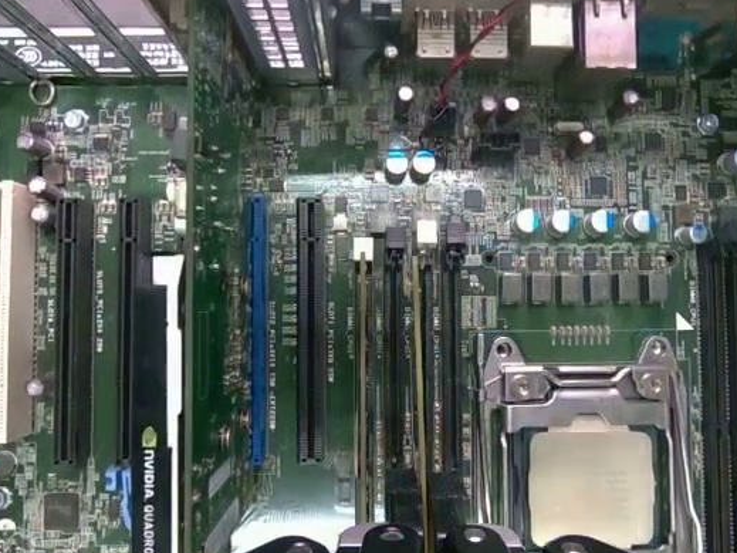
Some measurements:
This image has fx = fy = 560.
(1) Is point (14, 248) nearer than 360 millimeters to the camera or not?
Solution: Yes.
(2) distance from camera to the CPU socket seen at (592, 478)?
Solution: 189 millimeters.
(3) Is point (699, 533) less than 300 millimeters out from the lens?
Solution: Yes.
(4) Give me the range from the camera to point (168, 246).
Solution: 200 millimeters.
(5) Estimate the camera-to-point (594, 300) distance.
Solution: 195 millimeters.
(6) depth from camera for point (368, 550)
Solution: 110 millimeters.
